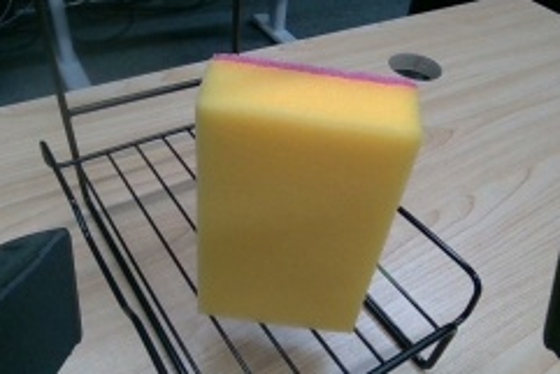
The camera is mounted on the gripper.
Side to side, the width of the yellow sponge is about 6.6 cm.
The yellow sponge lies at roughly 15.0 cm from the camera.
